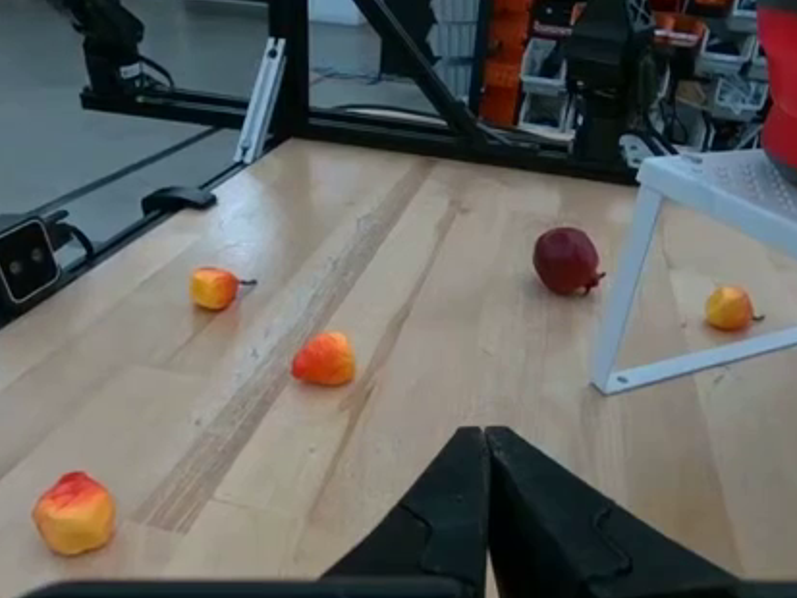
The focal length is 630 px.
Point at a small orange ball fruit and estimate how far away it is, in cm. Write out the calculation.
Location: (76, 506)
Edges: (51, 488), (101, 544)
Size in pixels = sqrt((101 - 51)^2 + (544 - 488)^2) = 75 px
Physical size: about 3.0 cm
Distance from the camera = focal length * physical size / size in pixels = 630 * 3.0 / 75 = 25.2 cm
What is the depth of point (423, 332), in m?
0.41
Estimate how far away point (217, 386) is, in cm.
34.7
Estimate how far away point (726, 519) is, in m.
0.29
